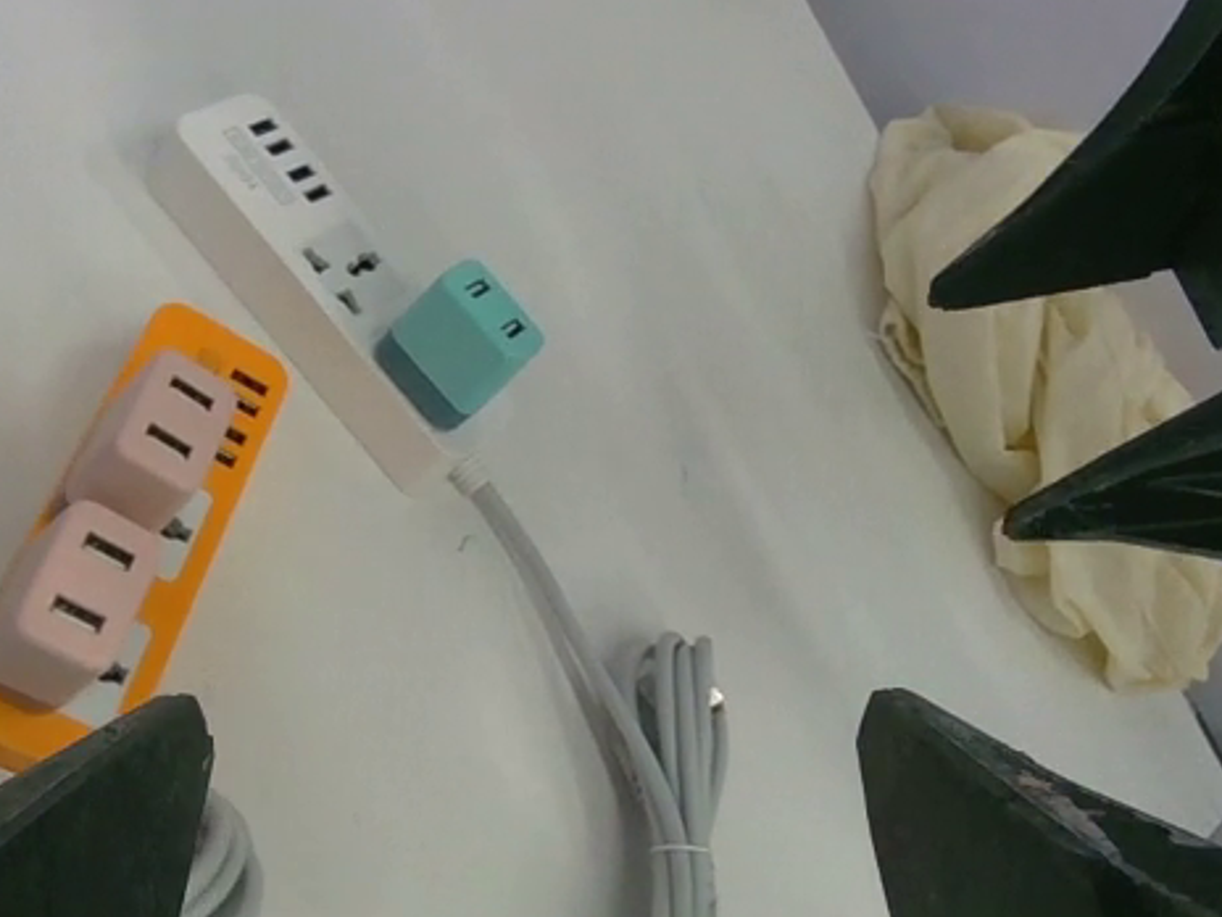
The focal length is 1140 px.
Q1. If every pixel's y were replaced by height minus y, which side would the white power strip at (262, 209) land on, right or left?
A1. Left

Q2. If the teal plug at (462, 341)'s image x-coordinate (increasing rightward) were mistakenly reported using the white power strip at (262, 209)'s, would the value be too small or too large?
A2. Too small

